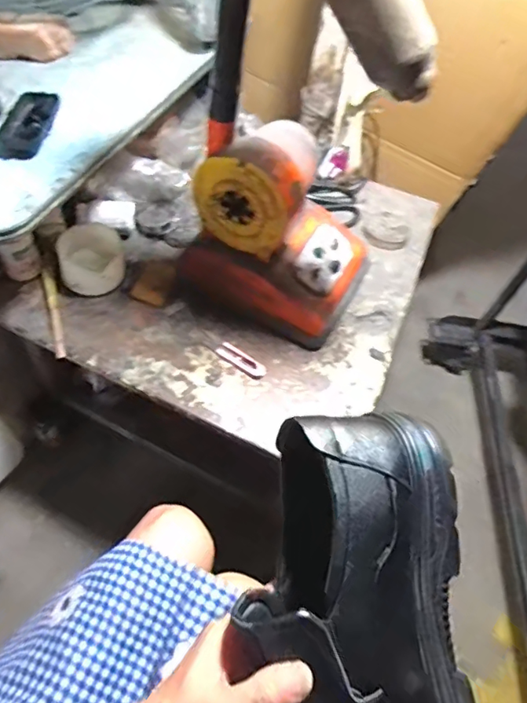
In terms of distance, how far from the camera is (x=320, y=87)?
0.774 m

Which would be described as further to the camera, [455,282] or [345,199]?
[455,282]

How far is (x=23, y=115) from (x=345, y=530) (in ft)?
1.922

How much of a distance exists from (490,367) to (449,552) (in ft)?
2.674

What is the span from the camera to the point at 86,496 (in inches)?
38.76

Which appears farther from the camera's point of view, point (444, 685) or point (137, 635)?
point (137, 635)

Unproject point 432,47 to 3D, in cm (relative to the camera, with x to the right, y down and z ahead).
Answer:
(14.3, -25.9, 40.4)

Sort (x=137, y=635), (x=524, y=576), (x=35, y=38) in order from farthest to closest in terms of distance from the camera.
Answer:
(x=524, y=576), (x=35, y=38), (x=137, y=635)

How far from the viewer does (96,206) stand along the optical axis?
2.342ft

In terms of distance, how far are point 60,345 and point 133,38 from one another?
52.1 centimetres

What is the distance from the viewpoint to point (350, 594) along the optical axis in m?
0.293

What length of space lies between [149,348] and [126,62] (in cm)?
47.5

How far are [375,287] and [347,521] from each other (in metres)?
0.510

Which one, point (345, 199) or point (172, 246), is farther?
point (345, 199)

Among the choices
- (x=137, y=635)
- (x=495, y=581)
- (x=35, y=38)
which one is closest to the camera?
(x=137, y=635)

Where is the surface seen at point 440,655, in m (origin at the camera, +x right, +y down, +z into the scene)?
(0.095, 0.163, 0.295)

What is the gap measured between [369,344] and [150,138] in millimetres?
455

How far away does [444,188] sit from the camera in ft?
3.021

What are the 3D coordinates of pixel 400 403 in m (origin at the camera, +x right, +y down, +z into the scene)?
(0.283, 0.102, 1.073)

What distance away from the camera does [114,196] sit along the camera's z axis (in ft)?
2.380

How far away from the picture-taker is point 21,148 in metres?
0.532

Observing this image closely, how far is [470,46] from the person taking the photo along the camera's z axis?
0.741 meters

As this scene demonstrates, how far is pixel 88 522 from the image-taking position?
3.212 feet
